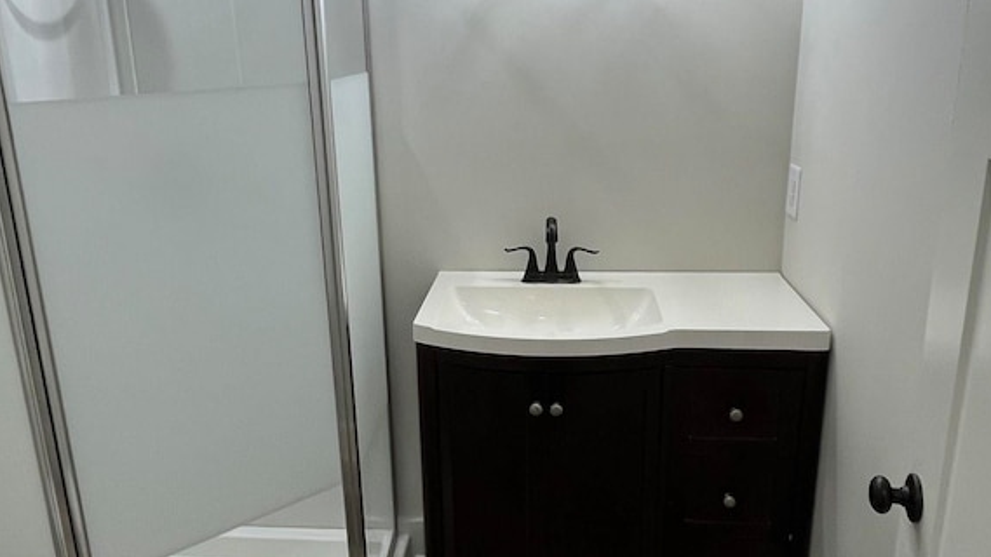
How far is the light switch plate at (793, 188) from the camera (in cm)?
200.0
